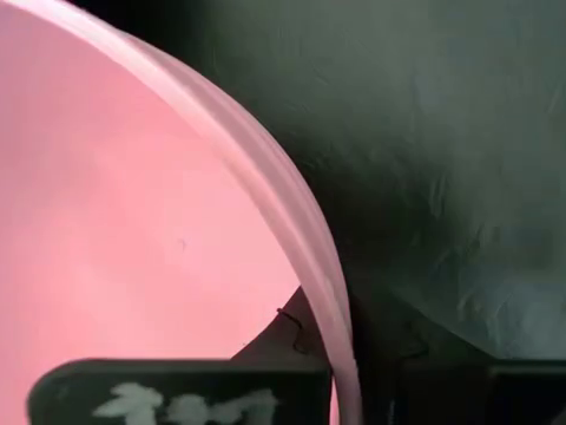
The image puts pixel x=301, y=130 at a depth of 16.0 centimeters.
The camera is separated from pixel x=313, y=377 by 3.5 centimeters.
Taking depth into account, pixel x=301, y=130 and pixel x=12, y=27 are 9.9 centimeters apart.
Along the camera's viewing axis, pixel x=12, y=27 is 9.4 centimeters out.
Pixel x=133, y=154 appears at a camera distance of 10.8 centimeters.
